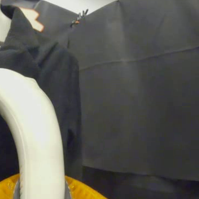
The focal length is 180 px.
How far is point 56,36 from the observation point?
86.4cm

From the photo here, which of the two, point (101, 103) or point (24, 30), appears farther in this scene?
point (101, 103)

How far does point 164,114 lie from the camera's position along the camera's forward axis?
0.423 metres

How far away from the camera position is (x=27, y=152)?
10.3 centimetres

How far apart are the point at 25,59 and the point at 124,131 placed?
0.362 m

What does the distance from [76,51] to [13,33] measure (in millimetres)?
595

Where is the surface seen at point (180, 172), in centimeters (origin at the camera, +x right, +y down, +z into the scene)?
(20.3, 18.4, 34.7)

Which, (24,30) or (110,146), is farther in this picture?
(110,146)

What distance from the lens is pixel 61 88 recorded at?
271 mm

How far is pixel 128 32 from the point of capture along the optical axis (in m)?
0.577

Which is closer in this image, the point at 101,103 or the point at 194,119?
the point at 194,119

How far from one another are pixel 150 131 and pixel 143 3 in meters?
0.487

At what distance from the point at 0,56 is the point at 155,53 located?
416 mm

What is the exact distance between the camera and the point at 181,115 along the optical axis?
390 millimetres

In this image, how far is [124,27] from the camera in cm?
59.9

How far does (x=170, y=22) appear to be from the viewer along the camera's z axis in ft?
1.458

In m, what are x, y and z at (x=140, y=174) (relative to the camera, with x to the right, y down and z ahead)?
(0.121, 0.217, 0.416)
